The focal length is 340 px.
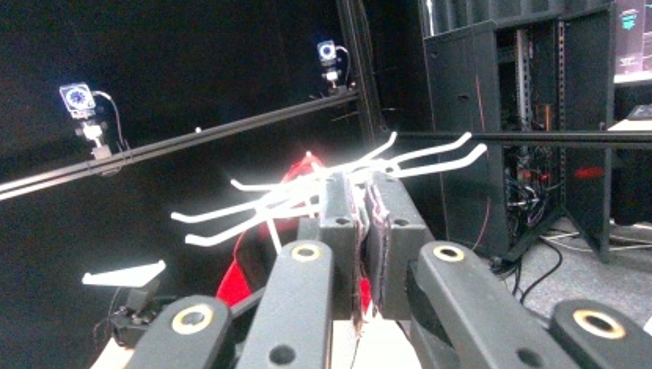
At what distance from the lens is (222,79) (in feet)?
4.10

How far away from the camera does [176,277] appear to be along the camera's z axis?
1.23m

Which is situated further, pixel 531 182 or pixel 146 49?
pixel 531 182

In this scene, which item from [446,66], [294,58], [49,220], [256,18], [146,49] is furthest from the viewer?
[446,66]

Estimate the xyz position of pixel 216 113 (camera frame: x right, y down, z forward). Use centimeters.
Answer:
(-40.4, -26.0, 125.0)

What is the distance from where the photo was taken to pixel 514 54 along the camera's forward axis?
1726 millimetres

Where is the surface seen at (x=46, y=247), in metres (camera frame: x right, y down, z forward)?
(-0.834, 0.188, 1.003)

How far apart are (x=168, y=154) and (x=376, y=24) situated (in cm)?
102.4

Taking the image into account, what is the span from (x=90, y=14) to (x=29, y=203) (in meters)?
0.58

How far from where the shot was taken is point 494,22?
4.343 feet

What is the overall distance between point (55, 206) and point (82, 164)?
6.03 inches

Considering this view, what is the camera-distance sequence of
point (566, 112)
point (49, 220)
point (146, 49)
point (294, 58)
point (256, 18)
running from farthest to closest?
1. point (566, 112)
2. point (294, 58)
3. point (256, 18)
4. point (146, 49)
5. point (49, 220)

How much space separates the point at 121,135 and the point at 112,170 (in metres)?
0.12

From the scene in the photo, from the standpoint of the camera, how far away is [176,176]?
118.8 centimetres

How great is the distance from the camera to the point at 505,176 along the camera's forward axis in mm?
1547

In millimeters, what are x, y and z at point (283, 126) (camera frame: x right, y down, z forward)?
(-173, -237, 1395)

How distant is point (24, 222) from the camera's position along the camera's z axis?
968mm

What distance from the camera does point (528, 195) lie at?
1.73 m

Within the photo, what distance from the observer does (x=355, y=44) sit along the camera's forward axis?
1425 mm

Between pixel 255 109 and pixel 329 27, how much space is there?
50.2 cm

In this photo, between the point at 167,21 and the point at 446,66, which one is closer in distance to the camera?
the point at 167,21

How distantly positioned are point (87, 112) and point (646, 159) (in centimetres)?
232.5
